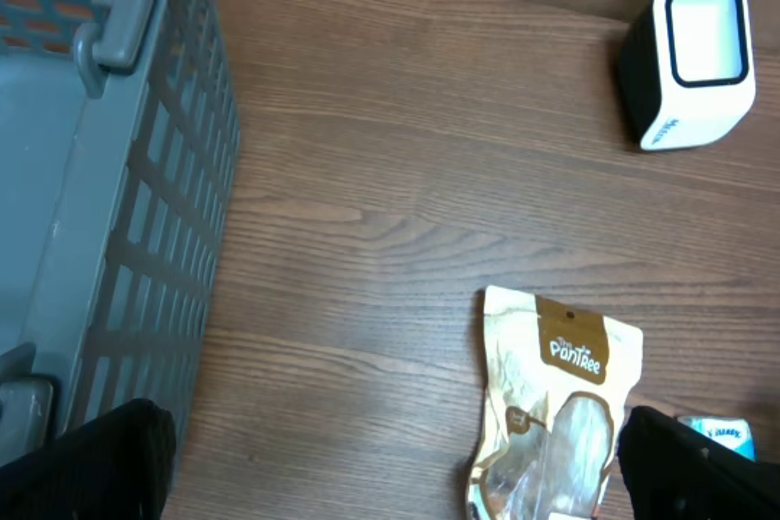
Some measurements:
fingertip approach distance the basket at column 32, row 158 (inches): 12.3
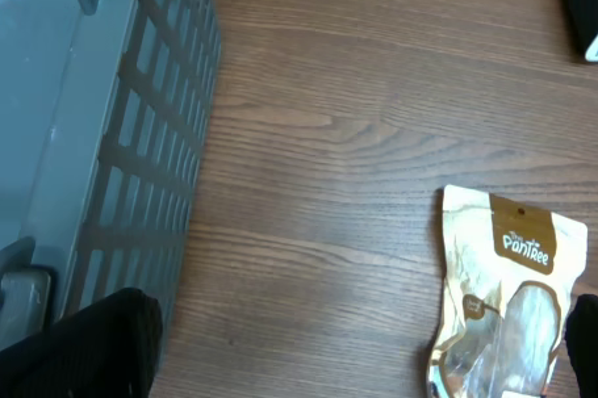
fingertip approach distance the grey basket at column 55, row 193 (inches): 2.1
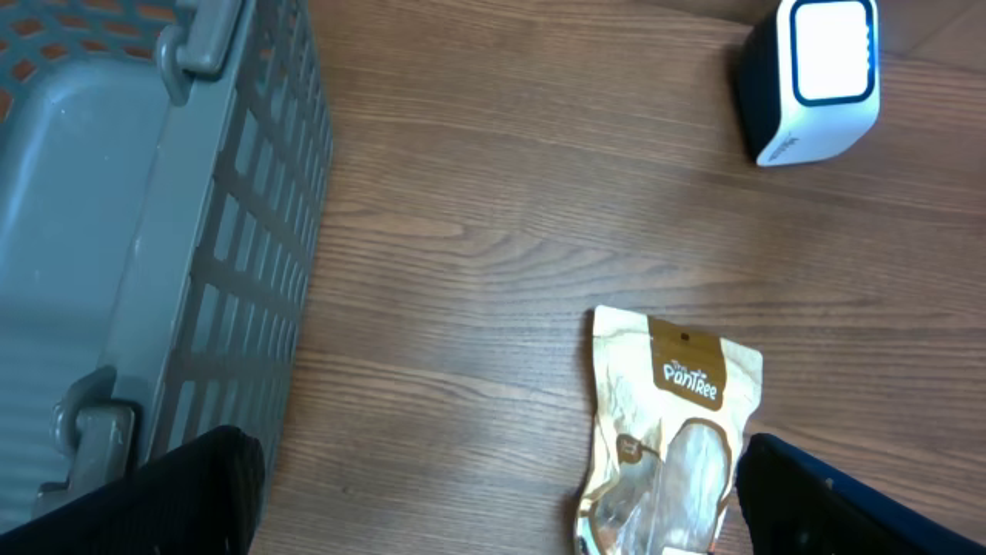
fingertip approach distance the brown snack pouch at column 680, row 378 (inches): 9.1
